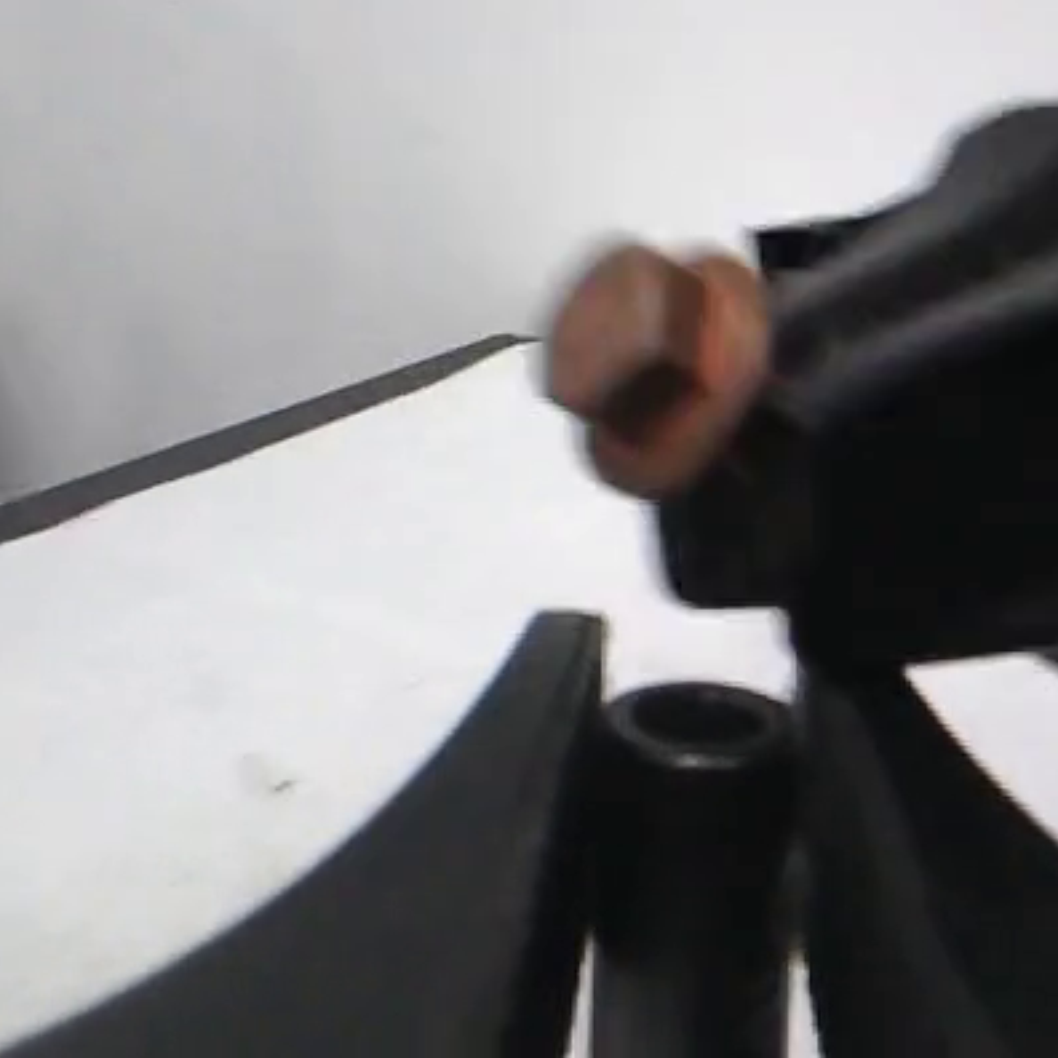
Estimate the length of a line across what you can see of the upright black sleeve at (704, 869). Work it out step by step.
True span ≈ 1.6 cm
Opposite edges: (594, 869), (794, 869)
Span in pixels = 794 - 594 = 200 px
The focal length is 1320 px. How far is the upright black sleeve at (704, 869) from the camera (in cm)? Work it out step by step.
Distance from the camera = focal length × true span / span in pixels = 1320 × 1.6 / 200 = 10.6 cm
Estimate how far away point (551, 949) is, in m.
0.088
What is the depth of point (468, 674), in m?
0.456
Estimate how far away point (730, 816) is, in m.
0.100
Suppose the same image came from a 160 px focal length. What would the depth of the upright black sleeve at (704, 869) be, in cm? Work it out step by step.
Distance from the camera = focal length × true span / span in pixels = 160 × 1.6 / 200 = 1.3 cm
